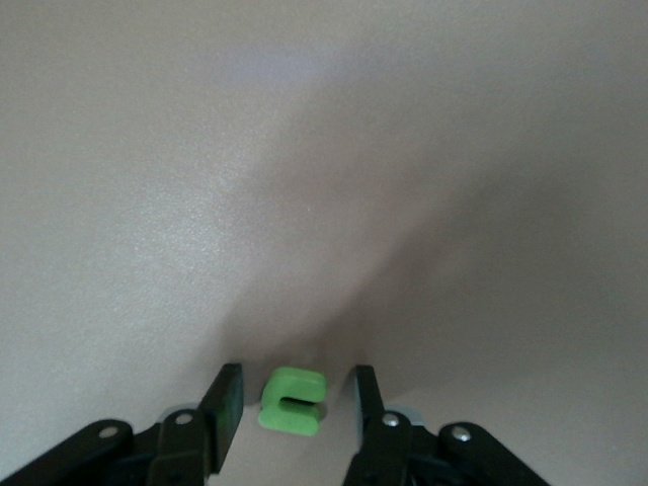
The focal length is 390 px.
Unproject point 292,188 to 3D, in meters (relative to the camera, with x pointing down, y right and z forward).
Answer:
(-0.022, -0.013, 0.151)

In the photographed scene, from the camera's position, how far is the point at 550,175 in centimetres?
14.9

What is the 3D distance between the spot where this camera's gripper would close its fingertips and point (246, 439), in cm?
3.2

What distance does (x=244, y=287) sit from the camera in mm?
156

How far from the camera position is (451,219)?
15.1 cm

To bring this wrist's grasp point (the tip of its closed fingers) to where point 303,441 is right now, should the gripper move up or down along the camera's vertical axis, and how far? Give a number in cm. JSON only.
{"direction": "down", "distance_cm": 2.3}

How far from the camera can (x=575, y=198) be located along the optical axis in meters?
0.150

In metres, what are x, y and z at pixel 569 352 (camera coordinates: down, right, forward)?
(0.044, 0.098, 0.157)

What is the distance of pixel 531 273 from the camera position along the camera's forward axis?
154 mm

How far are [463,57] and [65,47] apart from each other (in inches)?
5.88

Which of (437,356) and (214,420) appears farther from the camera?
(437,356)

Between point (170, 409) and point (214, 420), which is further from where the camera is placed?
point (170, 409)

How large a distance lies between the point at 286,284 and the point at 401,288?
4.6 centimetres

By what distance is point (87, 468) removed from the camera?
0.313 feet

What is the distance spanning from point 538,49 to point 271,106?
101 millimetres

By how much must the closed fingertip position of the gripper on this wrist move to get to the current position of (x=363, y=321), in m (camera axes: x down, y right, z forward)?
(-0.029, 0.026, -0.007)

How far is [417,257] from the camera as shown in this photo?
0.504 ft

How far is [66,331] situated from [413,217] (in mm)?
149

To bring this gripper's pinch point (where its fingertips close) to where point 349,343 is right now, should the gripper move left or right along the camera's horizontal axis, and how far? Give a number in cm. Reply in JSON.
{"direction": "right", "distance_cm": 2.0}

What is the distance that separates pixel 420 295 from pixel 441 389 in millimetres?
41

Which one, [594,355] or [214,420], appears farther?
[594,355]

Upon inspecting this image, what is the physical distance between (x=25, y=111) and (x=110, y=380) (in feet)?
0.367

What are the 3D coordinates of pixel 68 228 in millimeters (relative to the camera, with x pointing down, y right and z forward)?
(-7, -103, 155)

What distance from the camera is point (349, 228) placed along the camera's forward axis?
0.501 feet

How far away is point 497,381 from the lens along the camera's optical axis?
159 millimetres
